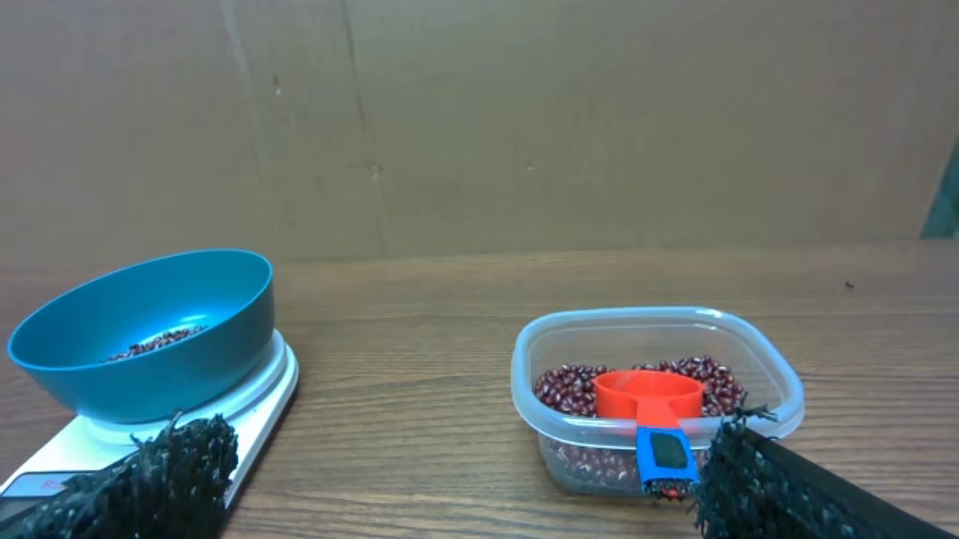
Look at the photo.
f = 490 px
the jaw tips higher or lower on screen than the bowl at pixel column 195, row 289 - lower
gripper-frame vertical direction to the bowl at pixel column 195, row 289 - down
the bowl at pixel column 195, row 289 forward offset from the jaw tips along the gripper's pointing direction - 31 cm
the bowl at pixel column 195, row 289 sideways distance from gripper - 25 cm to the left
